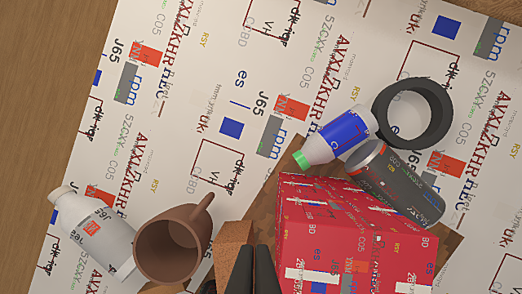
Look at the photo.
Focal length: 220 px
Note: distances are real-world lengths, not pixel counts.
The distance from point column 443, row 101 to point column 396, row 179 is 138 mm.
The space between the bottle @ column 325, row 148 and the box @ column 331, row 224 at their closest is 8 mm.
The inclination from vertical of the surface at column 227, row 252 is 90°.
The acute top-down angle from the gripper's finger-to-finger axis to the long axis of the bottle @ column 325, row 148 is 33°.
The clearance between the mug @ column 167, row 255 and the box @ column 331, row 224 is 90 mm.
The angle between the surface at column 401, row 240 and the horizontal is 0°.
